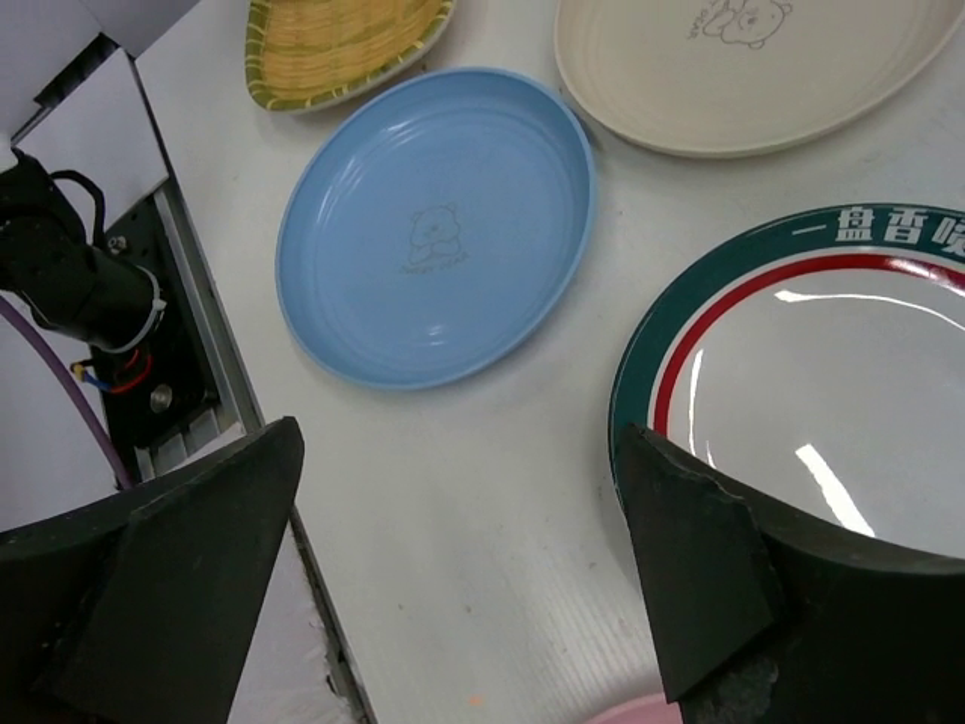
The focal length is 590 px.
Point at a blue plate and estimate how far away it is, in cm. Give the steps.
Position in the image: (438, 225)
Endpoints: (311, 355), (561, 104)
Span in pixels = sqrt((561 - 311)^2 + (355 - 104)^2) = 354 px
Real span ≈ 19.7 cm
Distance from the camera = focal length * real span / span in pixels = 590 * 19.7 / 354 = 32.8 cm
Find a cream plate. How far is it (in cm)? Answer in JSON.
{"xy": [721, 79], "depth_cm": 31.0}
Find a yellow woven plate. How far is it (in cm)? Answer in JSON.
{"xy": [317, 53], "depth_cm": 42.9}
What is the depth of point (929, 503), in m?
0.227
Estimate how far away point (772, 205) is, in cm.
28.4
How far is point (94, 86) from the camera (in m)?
0.551
